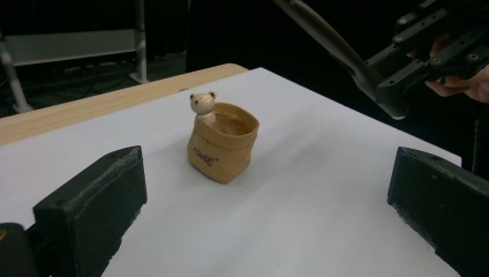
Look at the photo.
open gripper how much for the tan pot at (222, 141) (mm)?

75 millimeters.

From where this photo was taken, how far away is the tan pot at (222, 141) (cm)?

28.4 centimeters.

